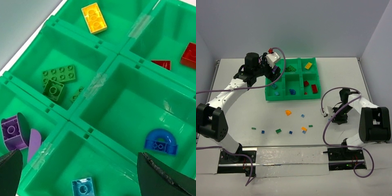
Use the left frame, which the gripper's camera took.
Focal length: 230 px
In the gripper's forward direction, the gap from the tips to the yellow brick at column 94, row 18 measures 14.1 in.
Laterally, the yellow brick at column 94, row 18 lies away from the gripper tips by 0.6 in right.
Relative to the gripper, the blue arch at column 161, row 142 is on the right.
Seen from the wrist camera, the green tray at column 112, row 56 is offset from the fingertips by 1.5 in right.
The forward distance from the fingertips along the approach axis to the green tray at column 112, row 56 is 8.4 in.
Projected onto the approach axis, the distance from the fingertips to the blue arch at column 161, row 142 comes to 4.8 in.
